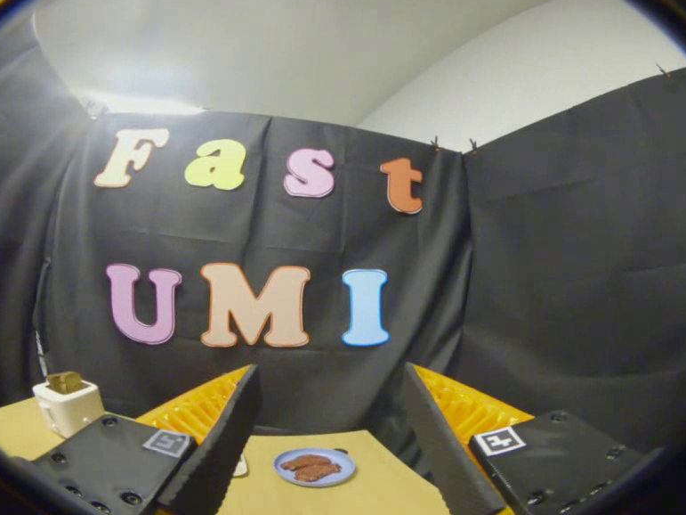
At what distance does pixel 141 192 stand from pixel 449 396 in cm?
113.2

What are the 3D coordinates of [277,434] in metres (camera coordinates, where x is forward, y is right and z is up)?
(0.792, -0.219, -0.681)

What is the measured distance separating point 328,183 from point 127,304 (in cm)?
87.2

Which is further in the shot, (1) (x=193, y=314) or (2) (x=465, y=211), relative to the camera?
(2) (x=465, y=211)

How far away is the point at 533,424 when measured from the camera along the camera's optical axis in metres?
0.066

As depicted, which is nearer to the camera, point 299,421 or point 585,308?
point 585,308

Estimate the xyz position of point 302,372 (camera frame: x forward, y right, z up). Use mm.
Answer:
(873, -129, -429)

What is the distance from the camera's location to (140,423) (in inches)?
2.58

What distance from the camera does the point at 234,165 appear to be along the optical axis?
954mm

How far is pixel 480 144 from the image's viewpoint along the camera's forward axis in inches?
43.05

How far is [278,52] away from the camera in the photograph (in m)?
1.417

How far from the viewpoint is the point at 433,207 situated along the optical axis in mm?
1117

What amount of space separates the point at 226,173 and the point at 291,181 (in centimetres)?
23.9

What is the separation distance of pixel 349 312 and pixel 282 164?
648 millimetres

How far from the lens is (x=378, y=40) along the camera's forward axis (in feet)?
4.311

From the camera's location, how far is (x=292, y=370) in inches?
34.16

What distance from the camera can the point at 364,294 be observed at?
98.4 centimetres

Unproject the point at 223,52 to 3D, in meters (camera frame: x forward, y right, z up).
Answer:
(1.342, -0.790, 1.564)

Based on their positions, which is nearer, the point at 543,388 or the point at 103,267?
the point at 543,388

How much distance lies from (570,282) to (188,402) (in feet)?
2.956

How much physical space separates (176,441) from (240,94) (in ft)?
8.071
